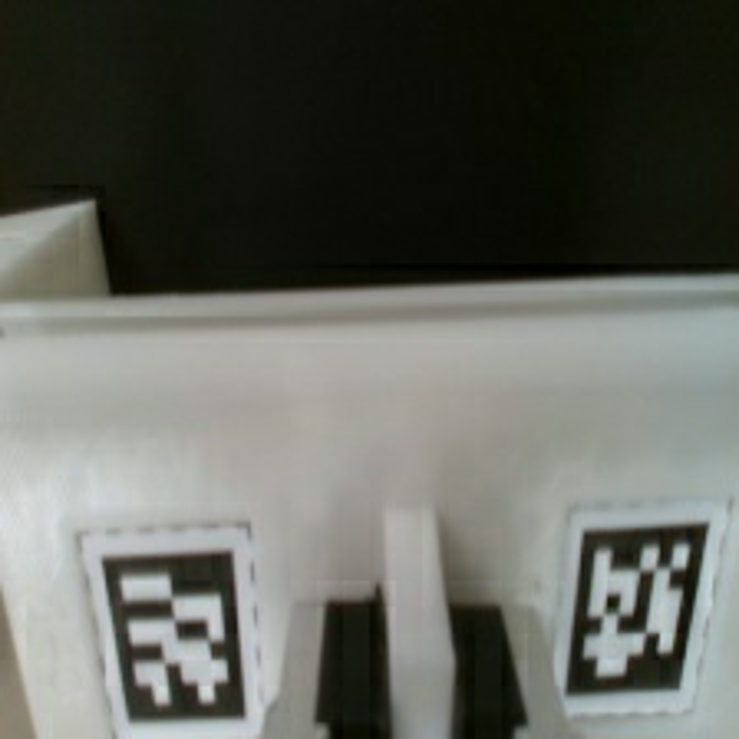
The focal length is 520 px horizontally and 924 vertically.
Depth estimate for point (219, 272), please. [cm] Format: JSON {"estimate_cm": 13.5}
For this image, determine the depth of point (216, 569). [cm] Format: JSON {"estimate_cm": 11.2}
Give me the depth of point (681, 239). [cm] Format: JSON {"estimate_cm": 13.5}
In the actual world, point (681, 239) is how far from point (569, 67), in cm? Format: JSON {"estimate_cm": 4.0}
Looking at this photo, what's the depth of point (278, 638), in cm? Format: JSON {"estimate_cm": 11.6}
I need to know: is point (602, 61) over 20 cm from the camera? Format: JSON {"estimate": false}
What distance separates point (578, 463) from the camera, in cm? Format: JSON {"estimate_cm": 10.8}
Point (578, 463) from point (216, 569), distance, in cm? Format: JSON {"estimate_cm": 7.7}
